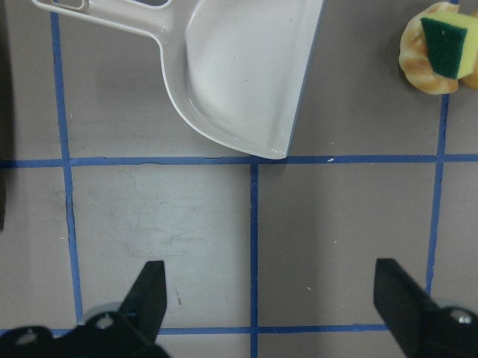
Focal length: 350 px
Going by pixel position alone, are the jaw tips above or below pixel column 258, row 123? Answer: below
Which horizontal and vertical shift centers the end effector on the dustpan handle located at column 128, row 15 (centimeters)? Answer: left: 13.5, up: 16.0
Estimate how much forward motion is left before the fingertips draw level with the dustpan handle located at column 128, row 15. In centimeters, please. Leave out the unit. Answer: 23.0
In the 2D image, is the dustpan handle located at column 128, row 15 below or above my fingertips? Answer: above
